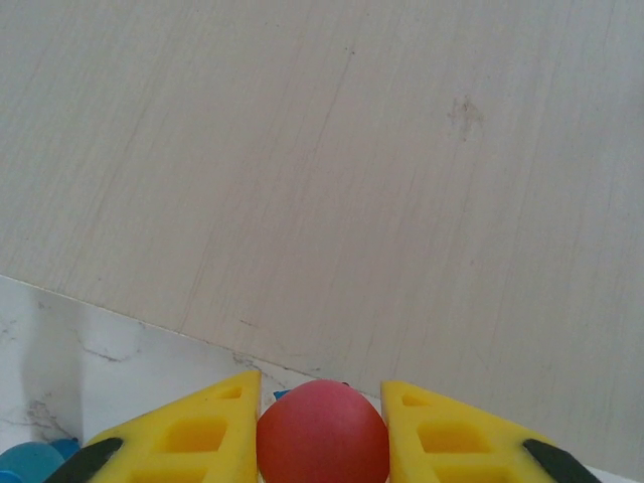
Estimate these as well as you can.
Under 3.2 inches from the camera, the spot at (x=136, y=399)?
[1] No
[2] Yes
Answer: [1] No
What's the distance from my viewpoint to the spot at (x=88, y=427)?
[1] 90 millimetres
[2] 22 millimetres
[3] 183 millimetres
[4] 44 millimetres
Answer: [3] 183 millimetres
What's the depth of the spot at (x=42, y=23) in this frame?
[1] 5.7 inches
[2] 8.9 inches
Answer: [1] 5.7 inches
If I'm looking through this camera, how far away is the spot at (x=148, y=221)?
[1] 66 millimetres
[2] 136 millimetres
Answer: [2] 136 millimetres
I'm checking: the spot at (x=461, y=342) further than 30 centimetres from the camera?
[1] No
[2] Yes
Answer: [1] No
